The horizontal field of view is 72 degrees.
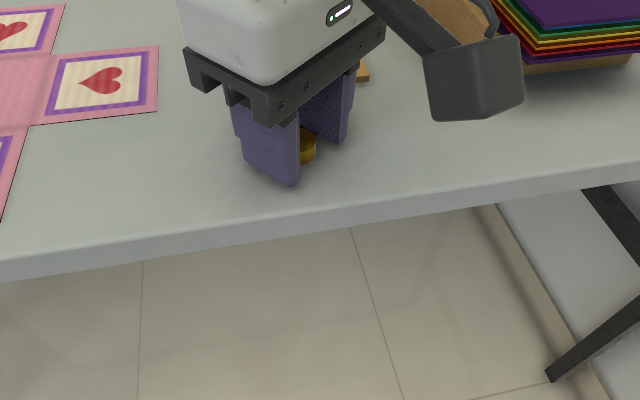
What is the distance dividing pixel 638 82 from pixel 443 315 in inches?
32.38

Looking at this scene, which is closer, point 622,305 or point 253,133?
point 253,133

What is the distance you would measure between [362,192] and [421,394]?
2.738 ft

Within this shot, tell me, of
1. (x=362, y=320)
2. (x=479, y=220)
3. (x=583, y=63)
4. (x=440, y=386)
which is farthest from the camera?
(x=479, y=220)

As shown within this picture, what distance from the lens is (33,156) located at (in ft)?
0.891

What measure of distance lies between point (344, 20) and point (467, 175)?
126 mm

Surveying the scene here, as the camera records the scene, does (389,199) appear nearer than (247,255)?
Yes

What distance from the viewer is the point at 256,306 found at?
107.1cm

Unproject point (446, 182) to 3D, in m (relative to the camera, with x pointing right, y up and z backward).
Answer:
(0.076, 0.011, -0.266)

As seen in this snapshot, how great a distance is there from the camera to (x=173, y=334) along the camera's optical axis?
1.022 metres

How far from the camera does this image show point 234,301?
1.078 m

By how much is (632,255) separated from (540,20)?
616 mm

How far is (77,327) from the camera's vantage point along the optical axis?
102.8 centimetres

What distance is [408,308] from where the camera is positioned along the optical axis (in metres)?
1.077

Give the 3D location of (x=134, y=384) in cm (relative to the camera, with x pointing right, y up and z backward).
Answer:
(-40.1, -39.8, -95.1)

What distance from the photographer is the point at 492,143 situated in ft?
0.946

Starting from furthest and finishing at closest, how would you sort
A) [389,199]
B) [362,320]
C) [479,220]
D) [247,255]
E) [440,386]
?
[479,220], [247,255], [362,320], [440,386], [389,199]

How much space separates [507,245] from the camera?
114.0cm

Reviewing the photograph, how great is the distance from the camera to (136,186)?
0.258 meters

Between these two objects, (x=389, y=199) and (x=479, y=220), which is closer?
(x=389, y=199)

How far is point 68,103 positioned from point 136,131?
0.193 feet

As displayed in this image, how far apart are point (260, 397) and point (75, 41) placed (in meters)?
0.807

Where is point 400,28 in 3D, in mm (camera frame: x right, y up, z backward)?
(28, 60, -155)
